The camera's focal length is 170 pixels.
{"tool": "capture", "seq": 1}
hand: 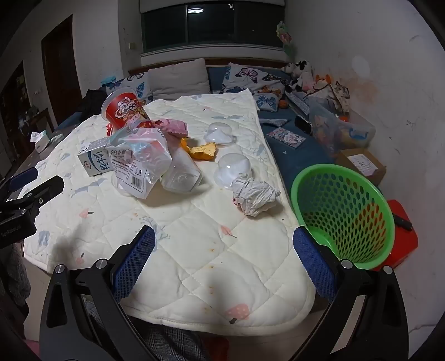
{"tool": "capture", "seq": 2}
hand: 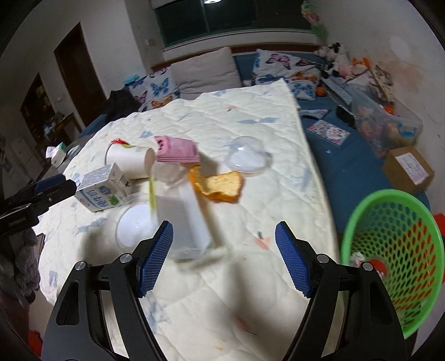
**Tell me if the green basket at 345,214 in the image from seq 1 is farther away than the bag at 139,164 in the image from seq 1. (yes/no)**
yes

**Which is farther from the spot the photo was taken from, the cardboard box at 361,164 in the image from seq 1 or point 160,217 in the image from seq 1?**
the cardboard box at 361,164 in the image from seq 1

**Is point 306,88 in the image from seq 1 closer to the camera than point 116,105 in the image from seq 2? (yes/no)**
yes

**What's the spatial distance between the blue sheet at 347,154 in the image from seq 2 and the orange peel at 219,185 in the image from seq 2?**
70.0 centimetres

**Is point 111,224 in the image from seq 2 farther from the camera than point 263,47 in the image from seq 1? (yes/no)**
no

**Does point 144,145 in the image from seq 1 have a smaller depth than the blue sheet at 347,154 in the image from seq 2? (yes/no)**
yes

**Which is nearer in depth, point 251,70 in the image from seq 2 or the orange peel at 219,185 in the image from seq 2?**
the orange peel at 219,185 in the image from seq 2

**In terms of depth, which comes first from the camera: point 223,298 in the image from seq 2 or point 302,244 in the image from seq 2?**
point 302,244 in the image from seq 2

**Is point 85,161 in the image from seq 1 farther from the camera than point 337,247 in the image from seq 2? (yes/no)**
yes

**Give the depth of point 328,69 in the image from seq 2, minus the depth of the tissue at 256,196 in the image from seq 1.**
82.3 centimetres

